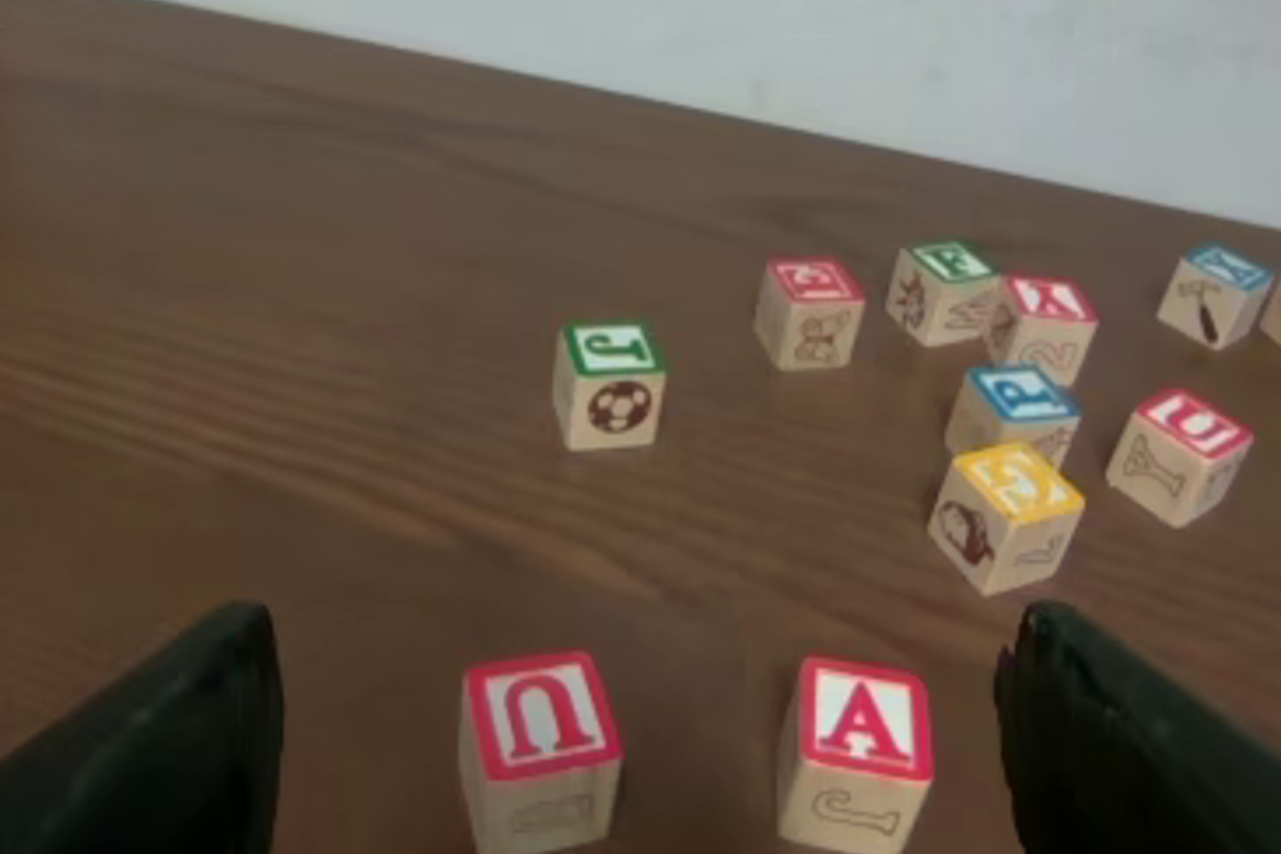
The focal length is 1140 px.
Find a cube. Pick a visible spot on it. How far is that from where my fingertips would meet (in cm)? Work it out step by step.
Where the fingertips would meet: pixel (623, 666), depth ≈ 9.5 cm
Cube: pixel (862, 754), depth ≈ 25.3 cm
Forward = object depth - fingertip depth = 25.3 - 9.5 = 15.8 cm
Right of the fingertips ≈ 5.2 cm
Down from the fingertips ≈ 7.6 cm
Distance = √(forward² + right² + down²) = √(15.8² + 5.2² + 7.6²) = 18.3 cm
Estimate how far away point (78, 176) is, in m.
0.487
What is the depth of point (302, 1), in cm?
66.5
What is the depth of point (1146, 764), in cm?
6.9
